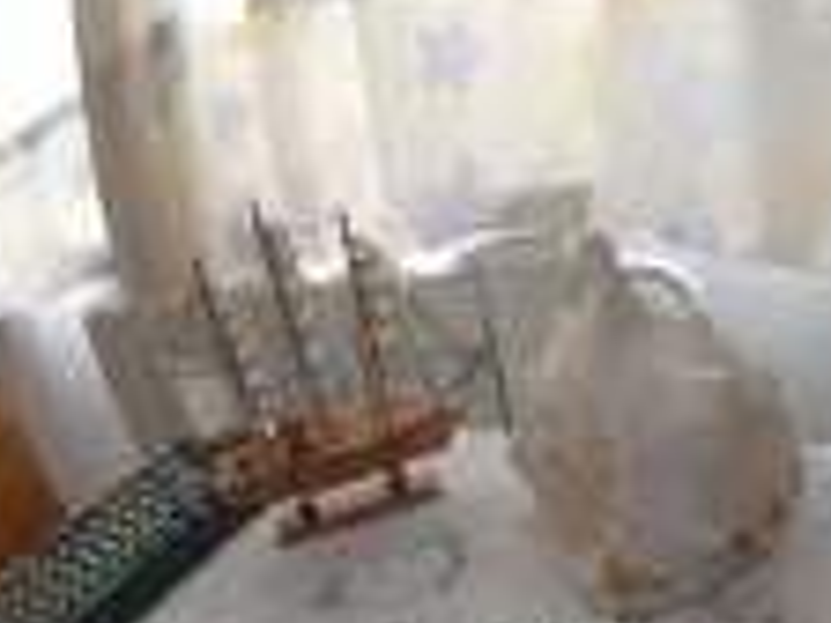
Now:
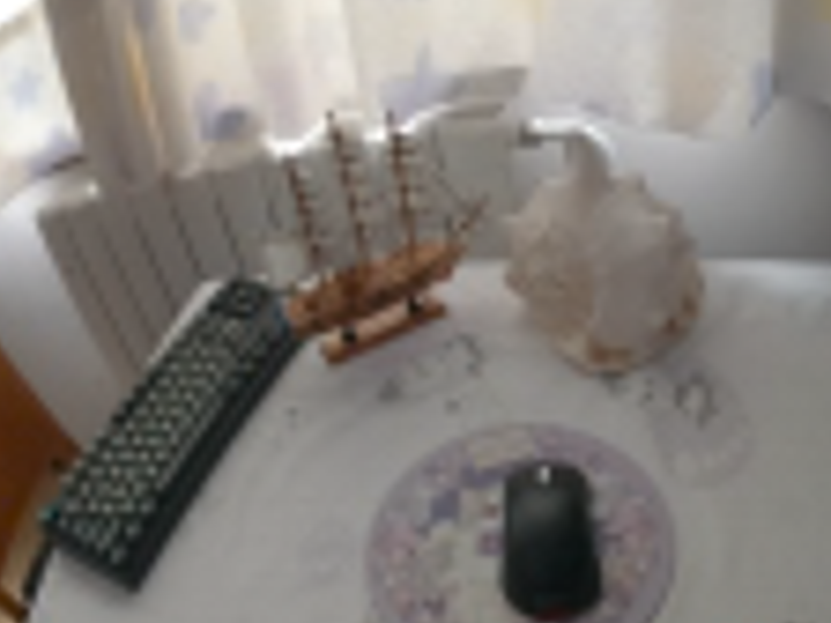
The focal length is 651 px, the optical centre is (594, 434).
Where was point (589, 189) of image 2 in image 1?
[615, 328]
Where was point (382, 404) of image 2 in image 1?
[315, 610]
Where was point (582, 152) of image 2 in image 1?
[605, 271]
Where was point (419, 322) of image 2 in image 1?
[402, 504]
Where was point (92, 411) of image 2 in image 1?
hidden
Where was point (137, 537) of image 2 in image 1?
out of view
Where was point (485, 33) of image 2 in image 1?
[545, 143]
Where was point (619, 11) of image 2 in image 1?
[694, 98]
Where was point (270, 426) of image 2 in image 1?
[188, 609]
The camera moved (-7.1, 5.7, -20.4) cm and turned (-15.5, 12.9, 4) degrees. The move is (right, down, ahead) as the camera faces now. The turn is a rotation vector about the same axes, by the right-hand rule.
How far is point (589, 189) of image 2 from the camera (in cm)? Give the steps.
Match in image 1: (615, 328)
Lens distortion: too large to triangulate
Depth: about 53.4 cm
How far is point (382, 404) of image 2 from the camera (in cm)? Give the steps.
Match in image 1: (315, 610)
Lens distortion: too large to triangulate
Depth: about 55.5 cm
